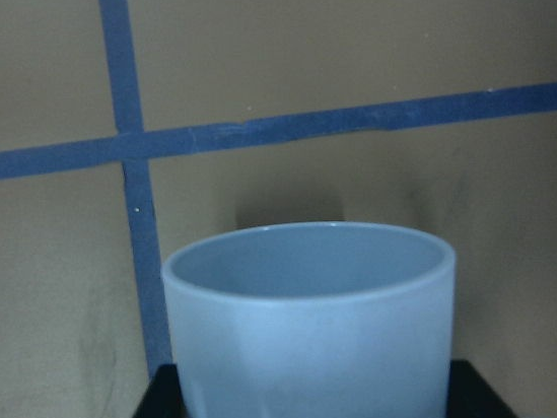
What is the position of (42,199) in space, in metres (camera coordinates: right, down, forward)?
(-0.087, -0.004, 0.174)

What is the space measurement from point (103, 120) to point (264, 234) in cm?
7.2

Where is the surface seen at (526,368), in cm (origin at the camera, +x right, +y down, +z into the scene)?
(9.2, 5.9, 17.5)

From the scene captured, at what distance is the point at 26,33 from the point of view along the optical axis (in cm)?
17.0

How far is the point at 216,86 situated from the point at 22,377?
0.13 m

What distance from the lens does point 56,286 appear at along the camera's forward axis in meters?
0.17

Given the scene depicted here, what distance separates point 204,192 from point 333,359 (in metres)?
0.09

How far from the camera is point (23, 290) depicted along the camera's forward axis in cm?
17.5

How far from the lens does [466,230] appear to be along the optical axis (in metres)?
0.17

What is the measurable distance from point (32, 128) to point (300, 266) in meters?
0.11

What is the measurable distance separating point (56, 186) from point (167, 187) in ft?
0.14

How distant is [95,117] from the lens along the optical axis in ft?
0.56

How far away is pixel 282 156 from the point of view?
0.565 feet

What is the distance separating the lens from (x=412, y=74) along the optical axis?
17.0cm

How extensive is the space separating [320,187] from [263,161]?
0.02 metres

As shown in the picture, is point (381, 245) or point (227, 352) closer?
point (227, 352)

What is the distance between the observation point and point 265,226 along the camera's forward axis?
0.558ft

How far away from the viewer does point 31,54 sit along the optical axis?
171 mm

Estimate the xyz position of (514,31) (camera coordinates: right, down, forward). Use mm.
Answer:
(85, -64, 169)

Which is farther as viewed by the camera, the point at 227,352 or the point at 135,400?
the point at 135,400

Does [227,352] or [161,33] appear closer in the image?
[227,352]
